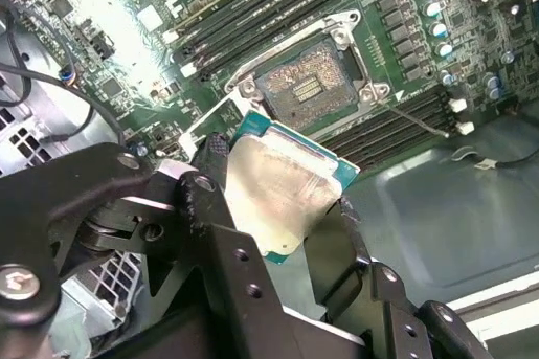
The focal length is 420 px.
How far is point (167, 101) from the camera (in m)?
0.306
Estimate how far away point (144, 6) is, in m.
0.268
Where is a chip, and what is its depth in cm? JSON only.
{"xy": [281, 189], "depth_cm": 14.5}
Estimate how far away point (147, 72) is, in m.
0.293
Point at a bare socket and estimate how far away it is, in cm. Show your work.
Position in the image: (310, 81)
Opposite edges: (286, 38), (336, 129)
Size in pixels = √((336 - 286)² + (129 - 38)²) = 104 px
True size ≈ 7.6 cm
Depth = focal length × true size / size in pixels = 420 × 7.6 / 104 = 30.7 cm
